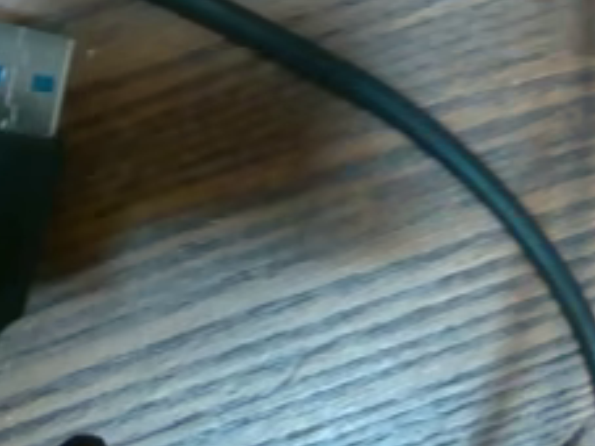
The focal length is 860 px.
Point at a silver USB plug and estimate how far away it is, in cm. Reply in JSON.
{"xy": [17, 59], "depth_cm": 10.6}
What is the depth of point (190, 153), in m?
0.117
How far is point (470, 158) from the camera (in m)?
0.123
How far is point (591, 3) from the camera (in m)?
0.123
